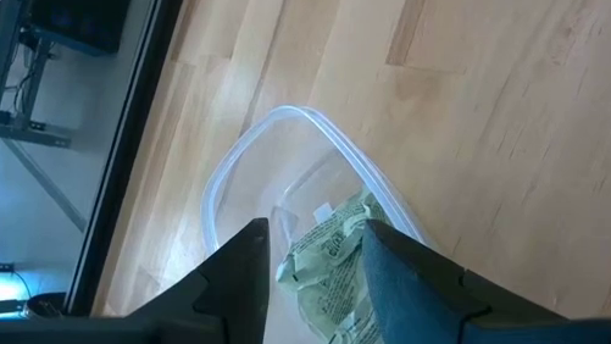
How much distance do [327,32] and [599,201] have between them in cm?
16.0

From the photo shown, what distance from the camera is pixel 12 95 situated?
8.131ft

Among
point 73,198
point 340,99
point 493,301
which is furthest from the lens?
point 73,198

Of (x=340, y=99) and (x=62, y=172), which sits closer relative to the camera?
(x=340, y=99)

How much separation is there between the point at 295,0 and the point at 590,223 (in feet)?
0.666

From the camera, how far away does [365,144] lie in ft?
0.691

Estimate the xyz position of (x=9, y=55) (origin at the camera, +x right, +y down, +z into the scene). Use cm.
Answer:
(-172.0, -67.6, 216.3)

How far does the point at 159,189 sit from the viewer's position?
32.6 centimetres

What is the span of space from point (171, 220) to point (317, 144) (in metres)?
0.149

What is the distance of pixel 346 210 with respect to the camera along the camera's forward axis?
16.6 centimetres

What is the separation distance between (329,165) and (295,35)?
0.091 m

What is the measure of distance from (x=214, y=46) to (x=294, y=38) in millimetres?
84

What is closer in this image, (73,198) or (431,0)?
(431,0)

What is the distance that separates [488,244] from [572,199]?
1.37 inches

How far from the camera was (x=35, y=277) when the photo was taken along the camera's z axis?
2.601 meters

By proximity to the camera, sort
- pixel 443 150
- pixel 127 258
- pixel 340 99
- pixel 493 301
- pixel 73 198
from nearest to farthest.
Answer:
pixel 493 301 → pixel 443 150 → pixel 340 99 → pixel 127 258 → pixel 73 198

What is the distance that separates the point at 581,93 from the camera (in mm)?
156

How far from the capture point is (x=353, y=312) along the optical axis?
0.162 meters

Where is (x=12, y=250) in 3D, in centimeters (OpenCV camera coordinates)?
(-229.5, 61.8, 294.5)

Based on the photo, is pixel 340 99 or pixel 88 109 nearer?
pixel 340 99

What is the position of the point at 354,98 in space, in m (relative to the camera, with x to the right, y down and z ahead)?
(0.027, -0.041, 0.219)

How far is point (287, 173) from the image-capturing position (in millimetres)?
241

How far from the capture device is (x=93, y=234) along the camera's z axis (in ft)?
1.169
